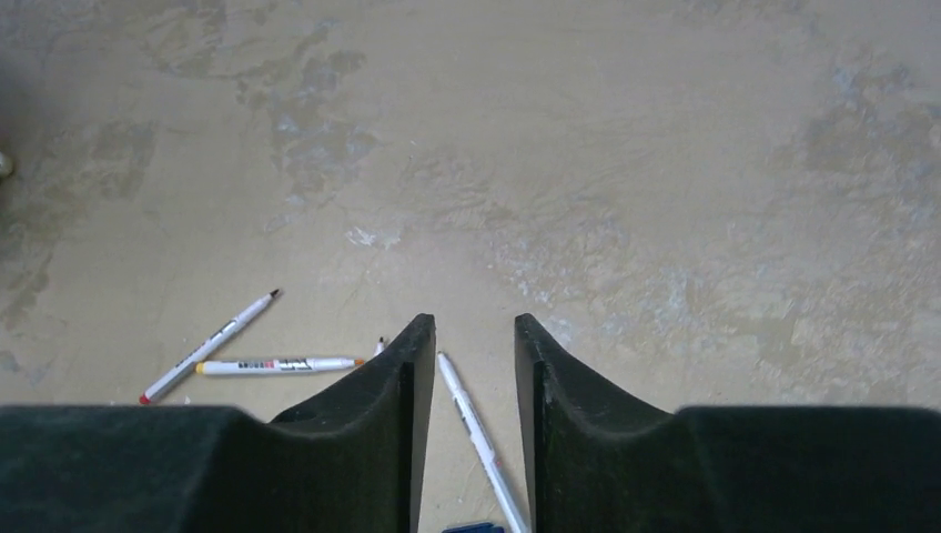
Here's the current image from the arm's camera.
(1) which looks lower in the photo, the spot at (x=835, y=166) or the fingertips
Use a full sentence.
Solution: The fingertips are lower in the photo.
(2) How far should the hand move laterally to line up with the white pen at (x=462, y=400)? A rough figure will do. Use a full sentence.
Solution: I need to move sideways to line up with the white pen at (x=462, y=400), and the move is 0.01 m left.
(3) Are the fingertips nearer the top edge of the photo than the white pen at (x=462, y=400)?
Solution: Yes.
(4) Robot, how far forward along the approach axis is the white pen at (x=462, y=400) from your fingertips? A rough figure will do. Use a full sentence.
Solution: The fingertips would draw level with the white pen at (x=462, y=400) after a forward move of 0.05 m.
